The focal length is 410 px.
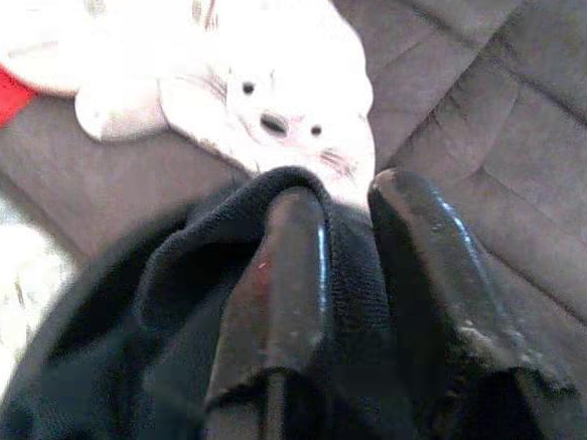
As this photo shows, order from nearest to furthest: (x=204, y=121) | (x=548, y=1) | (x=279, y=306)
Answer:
1. (x=279, y=306)
2. (x=204, y=121)
3. (x=548, y=1)

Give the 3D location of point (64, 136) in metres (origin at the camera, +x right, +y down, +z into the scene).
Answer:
(-0.348, -0.128, 0.614)

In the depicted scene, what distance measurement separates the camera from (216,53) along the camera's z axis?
0.58 metres

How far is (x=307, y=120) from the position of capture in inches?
23.10

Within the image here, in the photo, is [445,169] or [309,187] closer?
[309,187]

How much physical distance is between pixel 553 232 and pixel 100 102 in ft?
2.74

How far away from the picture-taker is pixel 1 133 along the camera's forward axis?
63.8cm

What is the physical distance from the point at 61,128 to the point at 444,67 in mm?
710

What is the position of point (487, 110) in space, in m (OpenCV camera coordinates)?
(0.385, -0.218, 0.812)

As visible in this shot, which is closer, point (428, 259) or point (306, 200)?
point (428, 259)

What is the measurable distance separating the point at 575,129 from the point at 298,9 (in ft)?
1.85

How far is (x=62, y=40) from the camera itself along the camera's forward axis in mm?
539

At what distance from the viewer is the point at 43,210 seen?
705mm

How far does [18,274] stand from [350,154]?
0.74 metres

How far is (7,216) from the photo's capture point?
922 millimetres

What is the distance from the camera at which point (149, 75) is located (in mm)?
597

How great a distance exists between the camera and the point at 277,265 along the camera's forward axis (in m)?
0.06

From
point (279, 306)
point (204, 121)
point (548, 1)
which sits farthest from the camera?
point (548, 1)

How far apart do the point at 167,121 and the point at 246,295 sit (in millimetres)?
620

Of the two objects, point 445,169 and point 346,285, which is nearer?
point 346,285

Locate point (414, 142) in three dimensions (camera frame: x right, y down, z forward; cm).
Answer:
(25.6, -16.5, 86.9)

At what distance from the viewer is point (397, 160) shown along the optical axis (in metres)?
0.89

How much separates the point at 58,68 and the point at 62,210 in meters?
0.22
